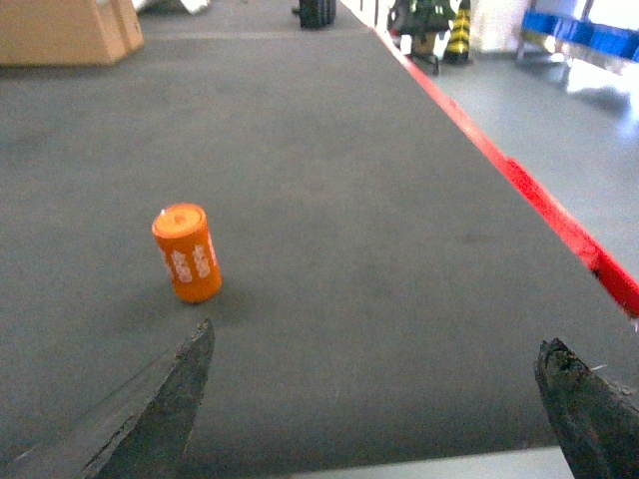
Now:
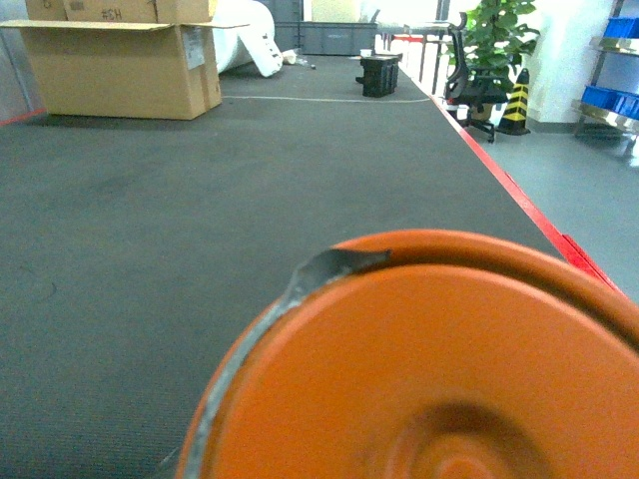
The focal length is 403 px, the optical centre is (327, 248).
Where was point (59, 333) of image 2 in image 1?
out of view
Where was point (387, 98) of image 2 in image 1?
[327, 30]
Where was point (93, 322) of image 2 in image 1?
[20, 295]
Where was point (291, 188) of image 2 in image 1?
[230, 131]
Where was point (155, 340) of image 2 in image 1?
[94, 306]
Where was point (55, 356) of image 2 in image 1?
out of view
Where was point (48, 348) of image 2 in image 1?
out of view
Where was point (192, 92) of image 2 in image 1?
[106, 31]
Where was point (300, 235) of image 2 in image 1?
[243, 180]
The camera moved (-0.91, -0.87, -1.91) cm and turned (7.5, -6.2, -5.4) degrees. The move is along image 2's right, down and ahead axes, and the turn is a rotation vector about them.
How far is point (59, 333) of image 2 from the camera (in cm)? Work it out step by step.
Same point in image 1: out of view, so can't triangulate
Depth ≈ 40.7 cm
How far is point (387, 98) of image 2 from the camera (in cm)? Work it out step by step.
Same point in image 1: (327, 30)
Lens distortion: small
Without the rotation = (327, 30) rotated by (-7.5, 6.2, 5.4) degrees = (387, 95)
Parallax in y = 95 − 98 = -3 px, too small to triangulate
Depth ≈ 149.4 cm
